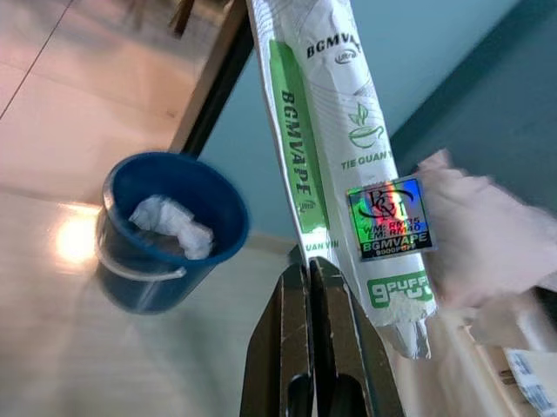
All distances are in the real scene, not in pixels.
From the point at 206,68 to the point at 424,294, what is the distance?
887 mm

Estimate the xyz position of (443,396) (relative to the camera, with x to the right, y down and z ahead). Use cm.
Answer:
(29.3, 34.6, 63.8)

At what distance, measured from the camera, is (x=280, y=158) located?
0.435ft

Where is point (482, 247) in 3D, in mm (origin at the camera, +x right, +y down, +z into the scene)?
(419, 86, 737)

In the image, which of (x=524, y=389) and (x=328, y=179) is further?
(x=524, y=389)

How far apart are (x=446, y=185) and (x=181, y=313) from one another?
71.0cm

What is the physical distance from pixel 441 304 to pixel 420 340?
2.256 feet

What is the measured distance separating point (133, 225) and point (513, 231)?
874 mm

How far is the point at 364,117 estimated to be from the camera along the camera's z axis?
0.127m

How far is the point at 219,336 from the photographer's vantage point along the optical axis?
0.883m

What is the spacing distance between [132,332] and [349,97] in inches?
32.85

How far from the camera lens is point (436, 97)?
83.8 cm

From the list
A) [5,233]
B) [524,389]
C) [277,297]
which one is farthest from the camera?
[5,233]

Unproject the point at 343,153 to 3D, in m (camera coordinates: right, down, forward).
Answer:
(0.022, -0.019, 0.127)

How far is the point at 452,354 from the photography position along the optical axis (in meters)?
0.654

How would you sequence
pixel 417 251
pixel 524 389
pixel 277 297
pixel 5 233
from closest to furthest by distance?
pixel 277 297 < pixel 417 251 < pixel 524 389 < pixel 5 233

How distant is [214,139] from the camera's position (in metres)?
0.830

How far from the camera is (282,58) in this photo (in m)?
0.140

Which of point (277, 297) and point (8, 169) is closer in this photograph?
point (277, 297)

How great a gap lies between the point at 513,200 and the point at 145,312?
0.956 m

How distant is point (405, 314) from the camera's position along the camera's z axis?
0.114m

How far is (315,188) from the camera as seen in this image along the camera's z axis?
0.427 ft

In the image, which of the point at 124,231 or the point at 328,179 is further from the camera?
the point at 124,231
